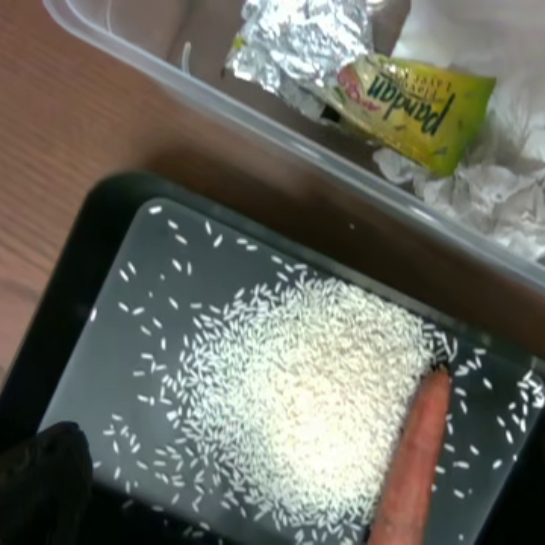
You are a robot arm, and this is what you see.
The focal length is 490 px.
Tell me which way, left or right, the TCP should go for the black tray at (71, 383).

left

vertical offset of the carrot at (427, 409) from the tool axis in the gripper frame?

down 102 mm

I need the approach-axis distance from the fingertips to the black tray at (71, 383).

139 mm

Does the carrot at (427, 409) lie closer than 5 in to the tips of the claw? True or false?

false

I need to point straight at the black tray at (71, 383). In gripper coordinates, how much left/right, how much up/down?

left 131 mm / down 97 mm

